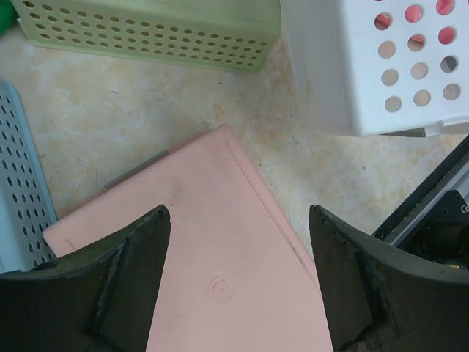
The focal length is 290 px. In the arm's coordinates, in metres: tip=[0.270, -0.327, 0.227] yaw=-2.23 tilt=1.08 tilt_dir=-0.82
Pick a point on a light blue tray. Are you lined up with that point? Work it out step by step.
Light blue tray: at (26, 209)
Going straight down, the gripper lands at: (203, 220)
Offset right in the picture ≈ -0.157 m
Offset up in the picture ≈ 0.008 m
Picture right, in the arm's axes = (cos(yaw), sin(yaw)) = (cos(-2.23), sin(-2.23)) = (-0.612, -0.790)
Picture up, in the arm's axes = (-sin(yaw), cos(yaw)) = (0.790, -0.612)
Move = offset right × picture right + offset up × picture up = -0.157 × (-0.612, -0.790) + 0.008 × (0.790, -0.612) = (0.102, 0.119) m
Goal = tip + move = (0.270, -0.327) + (0.102, 0.119) = (0.372, -0.208) m
Distance to move = √(0.102² + 0.119²) = 0.157 m
Lined up (within 0.02 m)? 0.157 ≥ 0.02, so no
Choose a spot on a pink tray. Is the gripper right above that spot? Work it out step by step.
Pink tray: at (239, 289)
Going straight down, the gripper lands at: (203, 220)
Offset right in the picture ≈ 0.037 m
Offset up in the picture ≈ -0.065 m
Picture right, in the arm's axes = (cos(yaw), sin(yaw)) = (cos(-2.23), sin(-2.23)) = (-0.612, -0.790)
Picture up, in the arm's axes = (-sin(yaw), cos(yaw)) = (0.790, -0.612)
Move = offset right × picture right + offset up × picture up = 0.037 × (-0.612, -0.790) + (-0.065) × (0.790, -0.612) = (-0.074, 0.011) m
Goal = tip + move = (0.270, -0.327) + (-0.074, 0.011) = (0.196, -0.316) m
Distance to move = √((-0.074)² + 0.011²) = 0.075 m
Lined up (within 0.02 m)? 0.075 ≥ 0.02, so no
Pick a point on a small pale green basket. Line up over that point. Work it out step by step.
Small pale green basket: at (220, 34)
Going straight down, the gripper lands at: (203, 220)
Offset right in the picture ≈ 0.013 m
Offset up in the picture ≈ 0.201 m
Picture right, in the arm's axes = (cos(yaw), sin(yaw)) = (cos(-2.23), sin(-2.23)) = (-0.612, -0.790)
Picture up, in the arm's axes = (-sin(yaw), cos(yaw)) = (0.790, -0.612)
Move = offset right × picture right + offset up × picture up = 0.013 × (-0.612, -0.790) + 0.201 × (0.790, -0.612) = (0.151, -0.133) m
Goal = tip + move = (0.270, -0.327) + (0.151, -0.133) = (0.421, -0.460) m
Distance to move = √(0.151² + (-0.133)²) = 0.201 m
Lined up already (within 0.02 m)? 0.201 ≥ 0.02, so no
